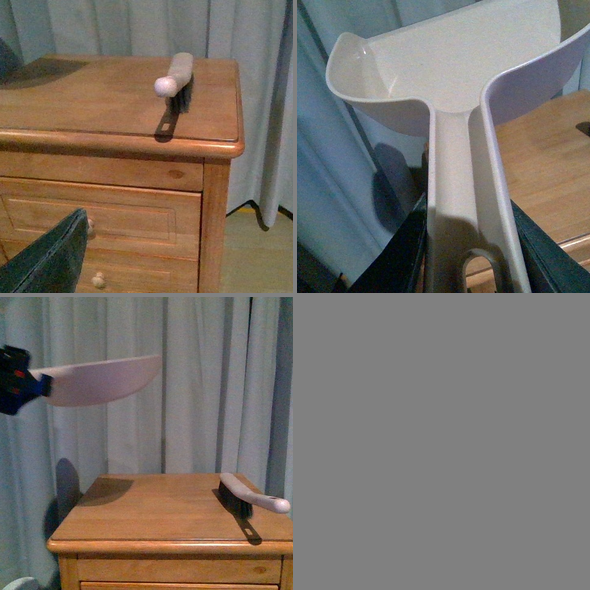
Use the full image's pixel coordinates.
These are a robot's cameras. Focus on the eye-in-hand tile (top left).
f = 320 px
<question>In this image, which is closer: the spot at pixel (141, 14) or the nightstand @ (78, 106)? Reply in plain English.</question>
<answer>For the spot at pixel (141, 14) versus the nightstand @ (78, 106), closer to the camera is the nightstand @ (78, 106).</answer>
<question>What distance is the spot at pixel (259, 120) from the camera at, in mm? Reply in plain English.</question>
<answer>The spot at pixel (259, 120) has a depth from the camera of 839 millimetres.</answer>
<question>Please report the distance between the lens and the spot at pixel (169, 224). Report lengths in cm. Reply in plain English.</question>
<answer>From where the picture was taken, the spot at pixel (169, 224) is about 52.4 centimetres away.</answer>
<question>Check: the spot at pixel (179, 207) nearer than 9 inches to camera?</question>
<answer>nope</answer>
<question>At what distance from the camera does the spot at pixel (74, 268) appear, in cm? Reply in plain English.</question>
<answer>The camera sees the spot at pixel (74, 268) at a depth of 9.5 centimetres.</answer>
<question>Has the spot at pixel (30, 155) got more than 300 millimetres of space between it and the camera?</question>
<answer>yep</answer>
